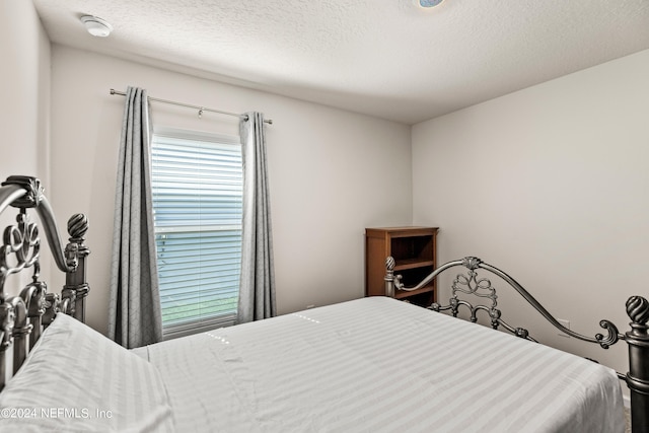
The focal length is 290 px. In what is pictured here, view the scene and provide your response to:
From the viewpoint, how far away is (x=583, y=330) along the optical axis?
7.72 feet

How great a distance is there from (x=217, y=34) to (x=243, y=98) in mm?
805

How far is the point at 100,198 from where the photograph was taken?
210cm

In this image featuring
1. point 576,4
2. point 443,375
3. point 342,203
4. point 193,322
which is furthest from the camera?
point 342,203

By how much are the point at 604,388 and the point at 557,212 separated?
5.70 feet

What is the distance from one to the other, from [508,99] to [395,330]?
2519 millimetres

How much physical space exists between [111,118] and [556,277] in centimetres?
378

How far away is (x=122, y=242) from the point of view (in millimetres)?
2049

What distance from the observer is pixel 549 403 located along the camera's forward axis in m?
1.07

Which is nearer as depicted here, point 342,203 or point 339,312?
point 339,312

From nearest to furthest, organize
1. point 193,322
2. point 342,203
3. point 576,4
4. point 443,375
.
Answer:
point 443,375, point 576,4, point 193,322, point 342,203

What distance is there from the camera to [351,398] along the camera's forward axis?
1118 mm

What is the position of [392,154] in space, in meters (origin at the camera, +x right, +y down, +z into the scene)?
(0.86, -0.78, 3.69)

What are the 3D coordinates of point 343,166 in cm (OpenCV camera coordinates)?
(21, -56, 327)

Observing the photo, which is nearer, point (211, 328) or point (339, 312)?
point (339, 312)

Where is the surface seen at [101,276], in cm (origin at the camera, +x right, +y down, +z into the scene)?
(-159, 43, 209)

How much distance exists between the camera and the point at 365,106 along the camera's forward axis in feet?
10.5

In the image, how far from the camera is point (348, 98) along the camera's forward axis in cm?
296

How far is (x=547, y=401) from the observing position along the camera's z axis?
1.08 metres

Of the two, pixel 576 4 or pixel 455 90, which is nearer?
pixel 576 4

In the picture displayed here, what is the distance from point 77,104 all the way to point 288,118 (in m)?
1.63

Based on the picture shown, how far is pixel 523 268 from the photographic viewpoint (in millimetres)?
2740

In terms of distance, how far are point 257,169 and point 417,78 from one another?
158 cm
